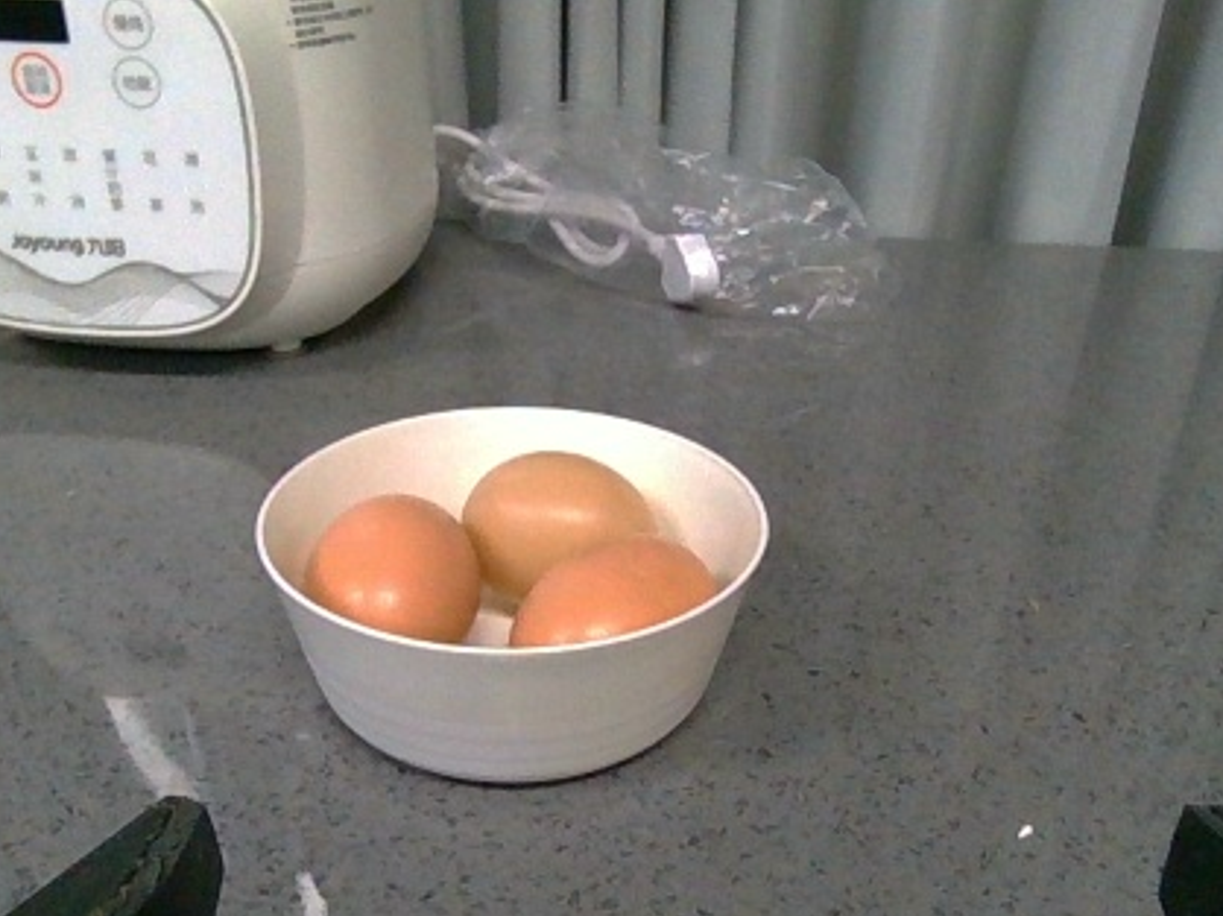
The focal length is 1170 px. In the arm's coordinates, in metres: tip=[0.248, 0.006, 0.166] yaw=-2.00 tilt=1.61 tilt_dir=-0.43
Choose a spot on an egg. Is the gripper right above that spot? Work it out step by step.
Egg: at (393, 566)
Going straight down, the gripper lands: below the image
Gap right in the image ~ -0.052 m
Gap up in the image ~ 0.160 m
Image right, in the arm's axes = (cos(yaw), sin(yaw)) = (cos(-2.00), sin(-2.00)) = (-0.416, -0.909)
Image up, in the arm's axes = (-sin(yaw), cos(yaw)) = (0.909, -0.416)
Move = gap right * image right + gap up * image up = -0.052 * (-0.416, -0.909) + 0.160 * (0.909, -0.416) = (0.167, -0.019) m
Target = tip + move = (0.248, 0.006) + (0.167, -0.019) = (0.415, -0.013) m
Distance to move = sqrt(0.167**2 + (-0.019)**2) = 0.168 m
Lined up (within 0.02 m)? 0.168 >= 0.02, so no
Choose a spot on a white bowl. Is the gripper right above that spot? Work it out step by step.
White bowl: at (487, 712)
Going straight down, the gripper lands: below the image
Gap right in the image ~ -0.029 m
Gap up in the image ~ 0.120 m
Image right, in the arm's axes = (cos(yaw), sin(yaw)) = (cos(-2.00), sin(-2.00)) = (-0.416, -0.909)
Image up, in the arm's axes = (-sin(yaw), cos(yaw)) = (0.909, -0.416)
Move = gap right * image right + gap up * image up = -0.029 * (-0.416, -0.909) + 0.120 * (0.909, -0.416) = (0.121, -0.024) m
Target = tip + move = (0.248, 0.006) + (0.121, -0.024) = (0.369, -0.018) m
Distance to move = sqrt(0.121**2 + (-0.024)**2) = 0.123 m
Lined up (within 0.02 m)? 0.123 >= 0.02, so no
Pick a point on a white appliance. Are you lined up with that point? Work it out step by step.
White appliance: at (141, 83)
Going straight down, the gripper lands: below the image
Gap right in the image ~ -0.160 m
Gap up in the image ~ 0.355 m
Image right, in the arm's axes = (cos(yaw), sin(yaw)) = (cos(-2.00), sin(-2.00)) = (-0.416, -0.909)
Image up, in the arm's axes = (-sin(yaw), cos(yaw)) = (0.909, -0.416)
Move = gap right * image right + gap up * image up = -0.160 * (-0.416, -0.909) + 0.355 * (0.909, -0.416) = (0.389, -0.002) m
Target = tip + move = (0.248, 0.006) + (0.389, -0.002) = (0.637, 0.004) m
Distance to move = sqrt(0.389**2 + (-0.002)**2) = 0.389 m
Lined up (within 0.02 m)? 0.389 >= 0.02, so no
